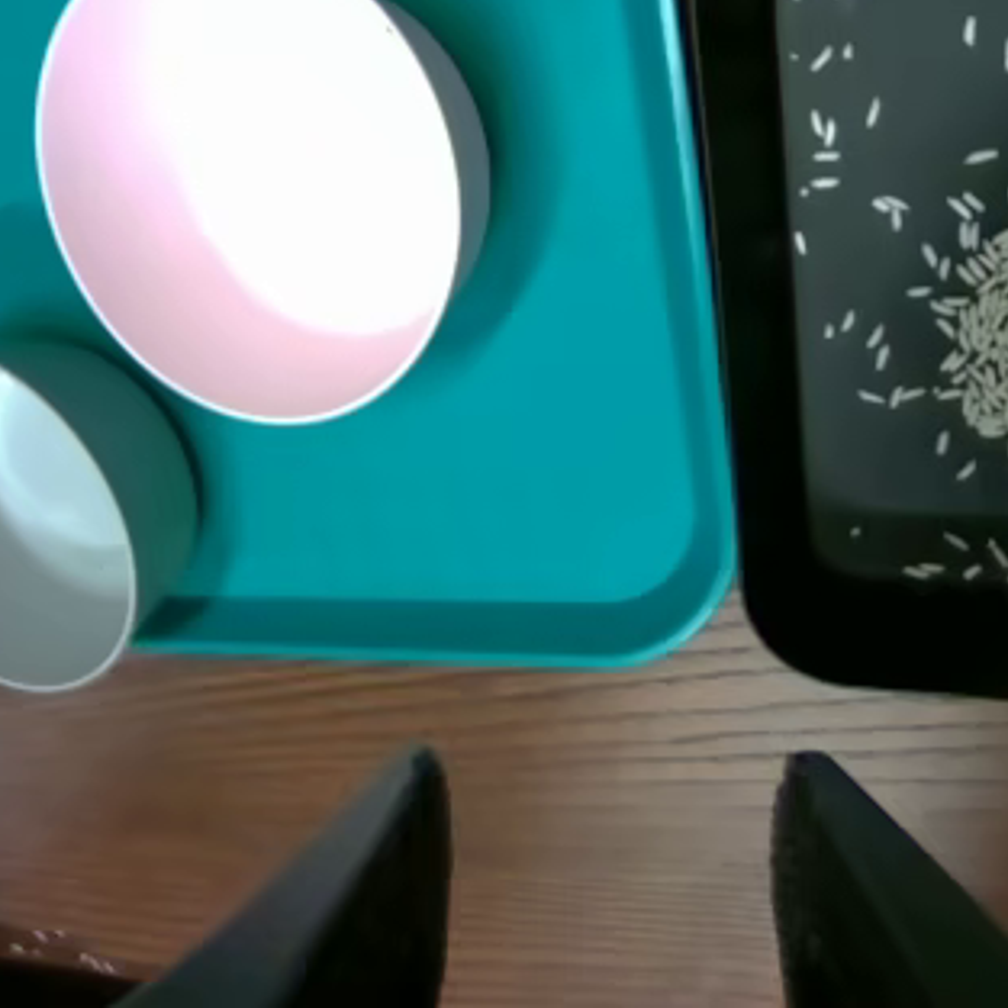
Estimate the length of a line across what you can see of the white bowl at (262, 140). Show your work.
Physical size ≈ 11.6 cm
Edge pixels: (54, 36), (441, 308)
Size in pixels = √((441 - 54)² + (308 - 36)²) = 473 px
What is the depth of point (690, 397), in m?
0.29
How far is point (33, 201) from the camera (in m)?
0.34
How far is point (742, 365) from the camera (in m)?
0.25
